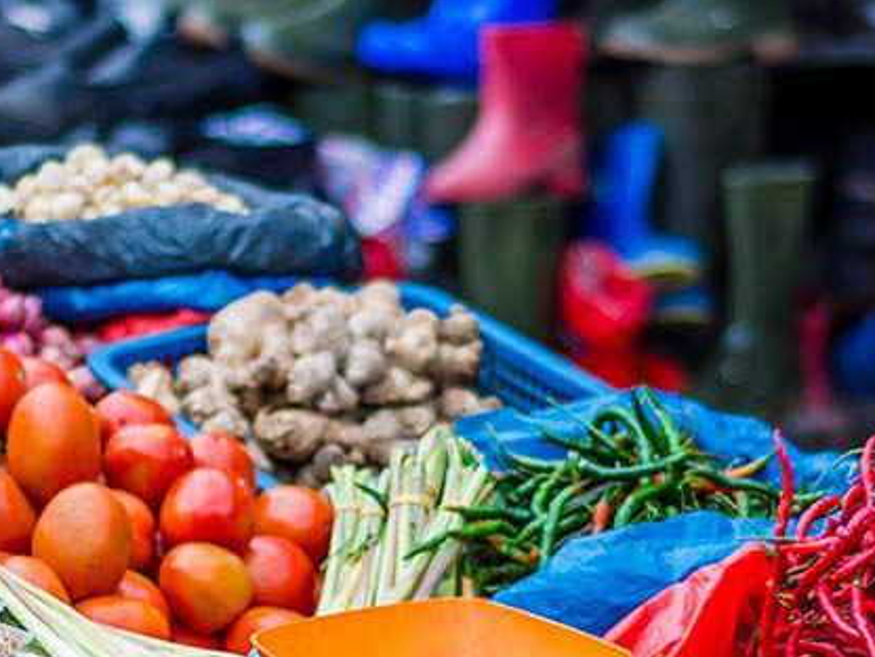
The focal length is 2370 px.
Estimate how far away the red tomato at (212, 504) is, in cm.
309.8
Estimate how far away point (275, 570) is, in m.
3.12
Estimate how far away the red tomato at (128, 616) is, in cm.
293.0
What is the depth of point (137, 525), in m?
3.12
